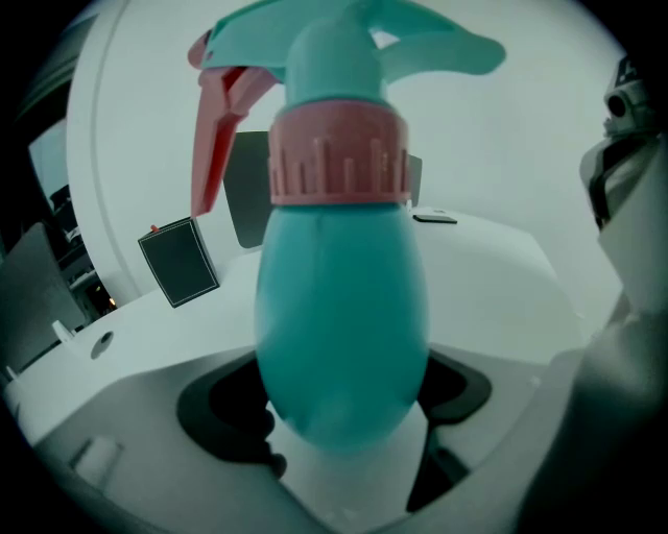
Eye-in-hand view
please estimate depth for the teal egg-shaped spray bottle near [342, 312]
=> 0.049 m.
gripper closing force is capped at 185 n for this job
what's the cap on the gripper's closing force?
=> the gripper's closing force is capped at 185 n.
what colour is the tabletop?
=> white
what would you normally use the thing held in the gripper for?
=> spraying liquid
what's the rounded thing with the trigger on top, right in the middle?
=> a spray bottle
